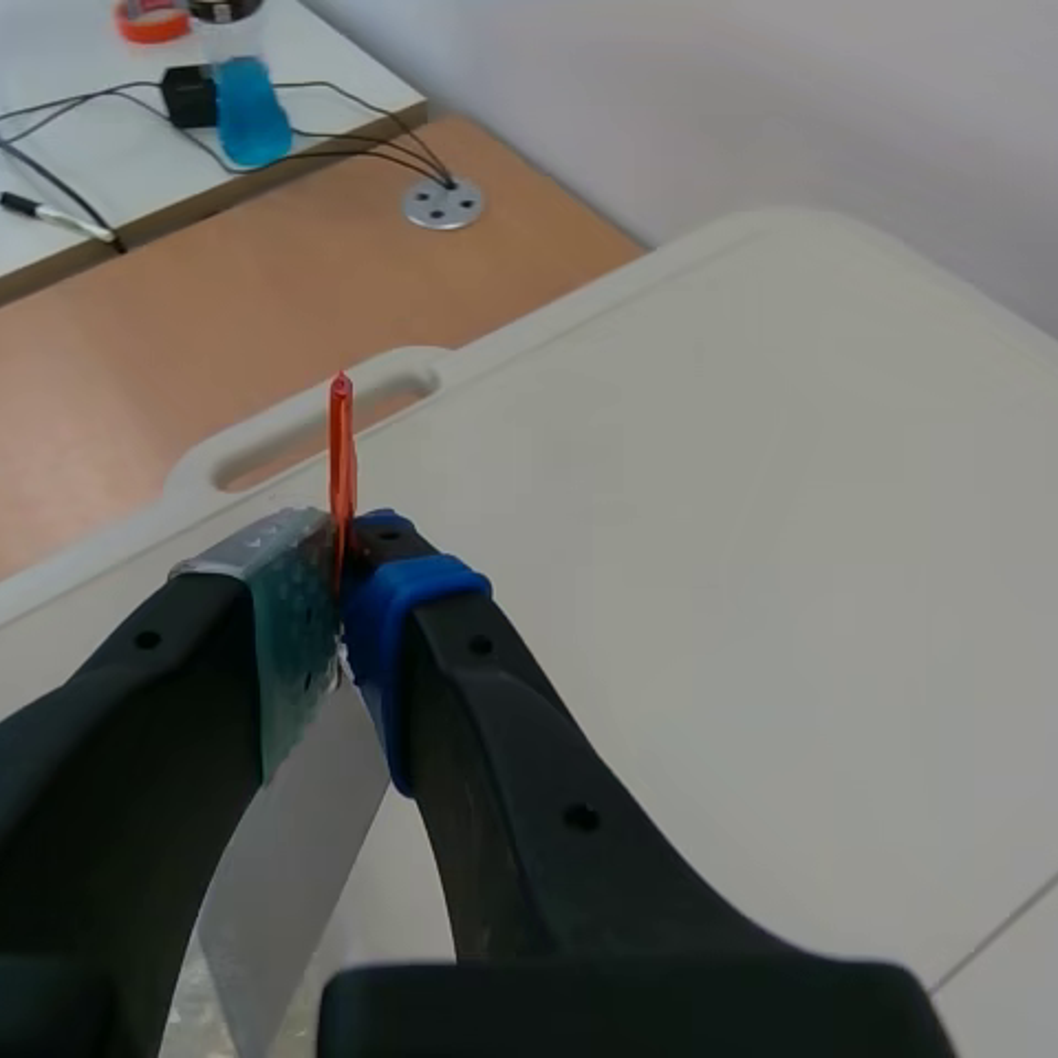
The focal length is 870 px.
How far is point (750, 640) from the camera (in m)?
0.291
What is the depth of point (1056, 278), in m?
0.469
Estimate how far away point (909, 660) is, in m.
0.283
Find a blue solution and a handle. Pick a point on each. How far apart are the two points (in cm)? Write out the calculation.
Blue solution: at (256, 133), depth ≈ 81.0 cm
Handle: at (397, 373), depth ≈ 37.6 cm
Gap across the image ≈ 33.8 cm
Depth gap = 81.0 − 37.6 = 43.4 cm
Total distance = √(gap across the image² + depth gap²) = √(33.8² + 43.4²) = 55.0 cm
